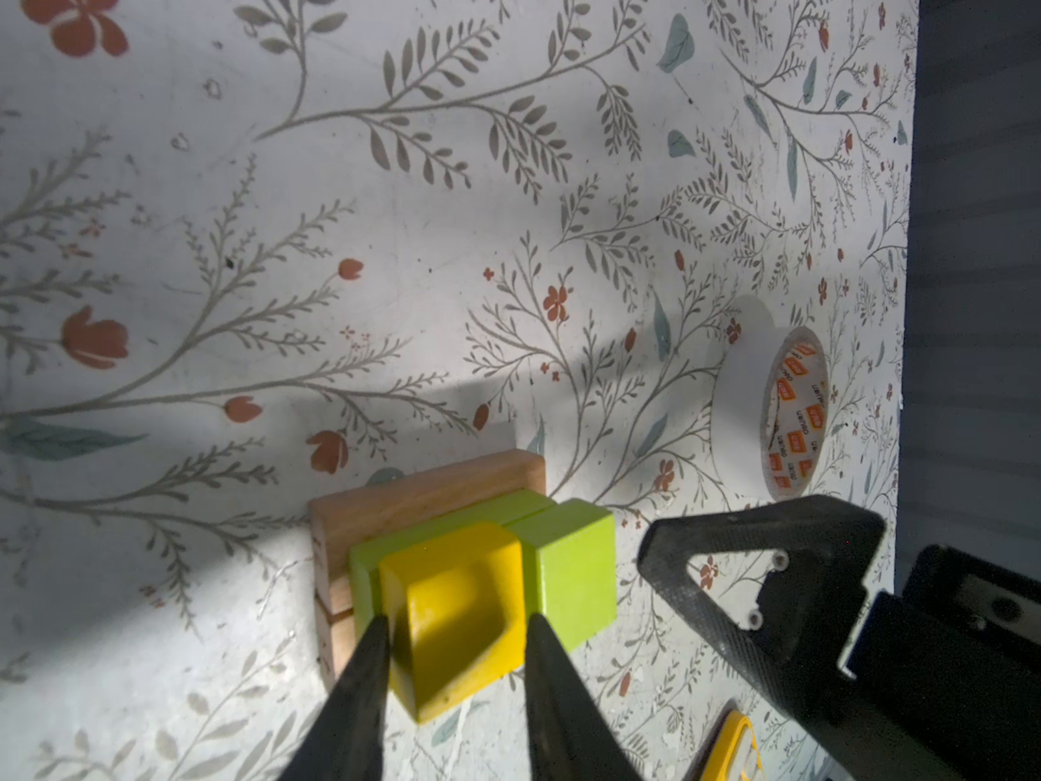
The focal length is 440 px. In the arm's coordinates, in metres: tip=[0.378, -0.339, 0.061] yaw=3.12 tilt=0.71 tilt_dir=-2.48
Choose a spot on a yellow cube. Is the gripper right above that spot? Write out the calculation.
Yellow cube: at (453, 587)
Spot straight below the gripper: (453, 645)
Error right in the picture ≈ 0.000 m
Error up in the picture ≈ 0.013 m
Picture right, in the arm's axes = (cos(yaw), sin(yaw)) = (cos(3.12), sin(3.12)) = (-1.000, 0.022)
Picture up, in the arm's axes = (-sin(yaw), cos(yaw)) = (-0.022, -1.000)
Move = error right * picture right + error up * picture up = 0.000 * (-1.000, 0.022) + 0.013 * (-0.022, -1.000) = (0.000, -0.013) m
Target = tip + move = (0.378, -0.339) + (0.000, -0.013) = (0.378, -0.352) m
Length of the move = sqrt(0.000^2 + (-0.013)^2) = 0.013 m
Lined up (within 0.02 m)? 0.013 < 0.02, so yes
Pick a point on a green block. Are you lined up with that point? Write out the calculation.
Green block: at (567, 535)
Spot straight below the gripper: (453, 645)
Error right in the picture ≈ 0.035 m
Error up in the picture ≈ 0.016 m
Picture right, in the arm's axes = (cos(yaw), sin(yaw)) = (cos(3.12), sin(3.12)) = (-1.000, 0.022)
Picture up, in the arm's axes = (-sin(yaw), cos(yaw)) = (-0.022, -1.000)
Move = error right * picture right + error up * picture up = 0.035 * (-1.000, 0.022) + 0.016 * (-0.022, -1.000) = (-0.035, -0.015) m
Target = tip + move = (0.378, -0.339) + (-0.035, -0.015) = (0.343, -0.354) m
Length of the move = sqrt((-0.035)^2 + (-0.015)^2) = 0.038 m
Lined up (within 0.02 m)? 0.038 >= 0.02, so no
